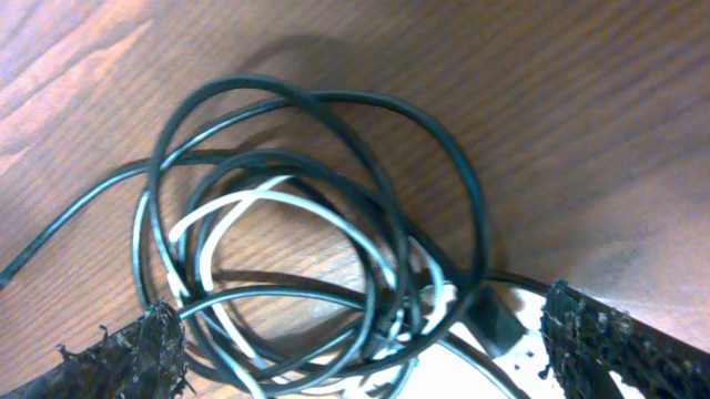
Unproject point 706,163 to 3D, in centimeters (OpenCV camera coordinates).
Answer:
(10.8, -1.0, 10.8)

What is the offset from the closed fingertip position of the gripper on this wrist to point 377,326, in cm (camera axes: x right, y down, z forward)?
(1.0, 1.3, 3.8)

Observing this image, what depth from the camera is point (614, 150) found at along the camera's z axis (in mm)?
115

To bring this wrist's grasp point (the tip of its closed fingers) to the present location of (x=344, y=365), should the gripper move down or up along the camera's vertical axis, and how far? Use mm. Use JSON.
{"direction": "down", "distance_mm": 29}

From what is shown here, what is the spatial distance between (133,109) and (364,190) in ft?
0.38

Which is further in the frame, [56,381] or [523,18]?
[523,18]

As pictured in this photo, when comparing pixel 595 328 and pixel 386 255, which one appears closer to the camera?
pixel 595 328

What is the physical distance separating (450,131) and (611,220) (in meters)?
0.06

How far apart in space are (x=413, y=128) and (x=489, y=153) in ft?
0.09

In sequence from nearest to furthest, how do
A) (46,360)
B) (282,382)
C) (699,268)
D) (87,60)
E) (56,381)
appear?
(56,381), (699,268), (282,382), (87,60), (46,360)

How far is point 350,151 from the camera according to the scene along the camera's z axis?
0.14 meters

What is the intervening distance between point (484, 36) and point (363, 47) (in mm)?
43

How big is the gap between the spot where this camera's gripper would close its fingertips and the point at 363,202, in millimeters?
52

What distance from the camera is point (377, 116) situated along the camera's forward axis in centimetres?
13.5

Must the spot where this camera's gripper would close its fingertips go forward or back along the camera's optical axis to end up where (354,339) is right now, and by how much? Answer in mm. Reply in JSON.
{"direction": "forward", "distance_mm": 39}

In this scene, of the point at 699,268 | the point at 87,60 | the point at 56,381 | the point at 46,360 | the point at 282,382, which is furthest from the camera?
the point at 46,360

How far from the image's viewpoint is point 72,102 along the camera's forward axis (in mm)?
177

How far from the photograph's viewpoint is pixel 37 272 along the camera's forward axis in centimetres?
19.4

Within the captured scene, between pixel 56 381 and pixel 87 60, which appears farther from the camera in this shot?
pixel 87 60

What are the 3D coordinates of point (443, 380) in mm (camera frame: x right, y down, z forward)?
(35, 70, 136)

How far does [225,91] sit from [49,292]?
0.497 feet

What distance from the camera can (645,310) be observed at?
116mm

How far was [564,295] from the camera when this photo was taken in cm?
8.3

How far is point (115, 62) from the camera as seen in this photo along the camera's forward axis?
168mm

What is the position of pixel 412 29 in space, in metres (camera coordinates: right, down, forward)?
(0.022, -0.061, 0.129)

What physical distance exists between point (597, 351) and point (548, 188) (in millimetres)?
63

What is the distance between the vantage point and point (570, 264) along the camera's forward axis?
0.397ft
